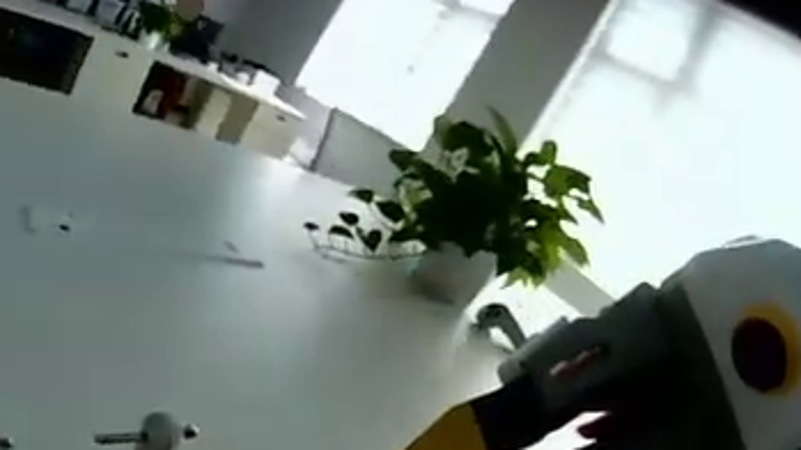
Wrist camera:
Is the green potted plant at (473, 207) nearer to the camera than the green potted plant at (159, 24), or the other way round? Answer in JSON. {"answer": "green potted plant at (473, 207)"}
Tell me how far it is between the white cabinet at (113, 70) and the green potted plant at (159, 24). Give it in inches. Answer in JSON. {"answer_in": 24.1}
